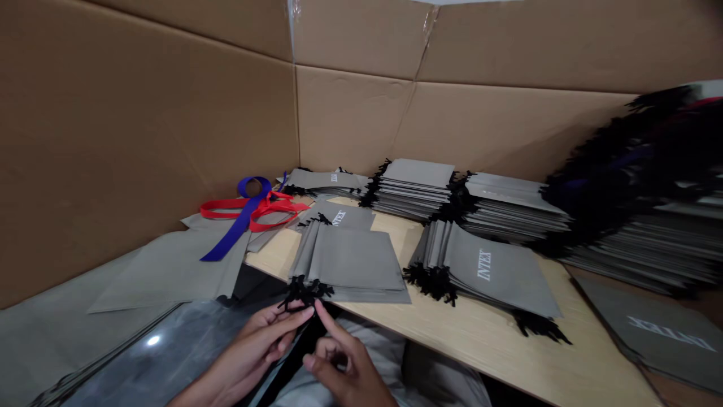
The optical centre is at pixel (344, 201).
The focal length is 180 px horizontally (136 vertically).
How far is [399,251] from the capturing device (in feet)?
1.354

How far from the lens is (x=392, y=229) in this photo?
480 millimetres

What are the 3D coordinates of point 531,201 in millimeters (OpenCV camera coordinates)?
(450, -1, 428)

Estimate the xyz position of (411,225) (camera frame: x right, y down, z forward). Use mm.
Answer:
(191, 93, 510)

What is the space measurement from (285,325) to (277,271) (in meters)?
0.114

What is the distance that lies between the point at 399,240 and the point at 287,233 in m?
0.276

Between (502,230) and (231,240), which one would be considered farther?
(502,230)

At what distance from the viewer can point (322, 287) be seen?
295 mm

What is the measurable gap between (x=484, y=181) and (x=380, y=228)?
0.355 m

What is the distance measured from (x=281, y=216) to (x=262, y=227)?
0.205 ft

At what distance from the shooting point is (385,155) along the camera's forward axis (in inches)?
27.40

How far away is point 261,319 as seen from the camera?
0.267m

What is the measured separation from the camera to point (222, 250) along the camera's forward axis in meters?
0.345

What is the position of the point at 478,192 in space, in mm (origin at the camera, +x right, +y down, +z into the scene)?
(349, -33, 466)

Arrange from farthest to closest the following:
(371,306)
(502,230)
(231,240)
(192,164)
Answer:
(192,164) > (502,230) > (231,240) > (371,306)

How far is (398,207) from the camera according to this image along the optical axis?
0.506 m

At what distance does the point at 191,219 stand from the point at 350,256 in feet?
1.213

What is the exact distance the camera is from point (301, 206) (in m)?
0.511

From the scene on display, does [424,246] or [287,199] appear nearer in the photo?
[424,246]

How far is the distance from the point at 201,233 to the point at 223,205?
0.329 feet

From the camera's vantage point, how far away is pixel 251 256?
0.361 metres

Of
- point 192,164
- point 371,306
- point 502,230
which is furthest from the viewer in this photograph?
point 192,164
